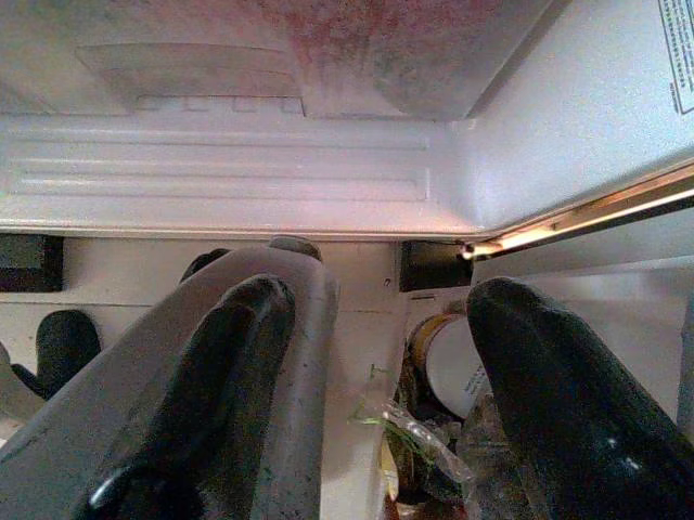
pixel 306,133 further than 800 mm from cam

Nope.

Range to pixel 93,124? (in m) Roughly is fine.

0.44 m.

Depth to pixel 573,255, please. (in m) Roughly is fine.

0.32 m.

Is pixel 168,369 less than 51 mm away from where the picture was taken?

Nope.

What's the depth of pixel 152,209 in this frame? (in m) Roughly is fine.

0.44 m.

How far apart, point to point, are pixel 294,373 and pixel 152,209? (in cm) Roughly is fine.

39 cm.

